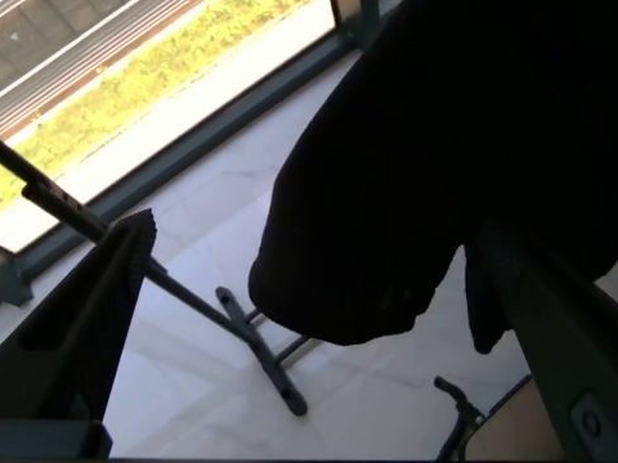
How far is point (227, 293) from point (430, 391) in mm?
488

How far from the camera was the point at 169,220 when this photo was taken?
1156mm

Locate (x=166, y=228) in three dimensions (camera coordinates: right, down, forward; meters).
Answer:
(-0.397, -0.009, 1.154)

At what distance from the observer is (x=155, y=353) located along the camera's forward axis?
972 mm

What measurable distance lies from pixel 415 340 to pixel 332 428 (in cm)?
24.8

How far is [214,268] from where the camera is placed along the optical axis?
1.06m

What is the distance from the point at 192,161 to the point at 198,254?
0.30 metres

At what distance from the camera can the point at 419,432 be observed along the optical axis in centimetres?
82.3

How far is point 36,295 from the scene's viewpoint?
1.13 metres

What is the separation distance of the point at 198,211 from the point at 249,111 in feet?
1.08

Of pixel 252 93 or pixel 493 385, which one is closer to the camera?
pixel 493 385

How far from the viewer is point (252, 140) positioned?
3.999 feet

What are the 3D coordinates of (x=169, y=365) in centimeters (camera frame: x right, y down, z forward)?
(-32.2, 31.0, 94.8)

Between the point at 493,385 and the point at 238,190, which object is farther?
the point at 238,190

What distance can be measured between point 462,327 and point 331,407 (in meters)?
0.32

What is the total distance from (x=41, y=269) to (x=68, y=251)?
0.289ft

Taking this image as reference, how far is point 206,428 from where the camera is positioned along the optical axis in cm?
86.7

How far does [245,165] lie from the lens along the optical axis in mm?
1187

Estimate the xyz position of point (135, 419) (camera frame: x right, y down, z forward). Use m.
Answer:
(-0.382, 0.417, 0.902)

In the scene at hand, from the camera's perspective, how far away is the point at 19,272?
1114mm

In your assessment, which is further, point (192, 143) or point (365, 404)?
point (192, 143)
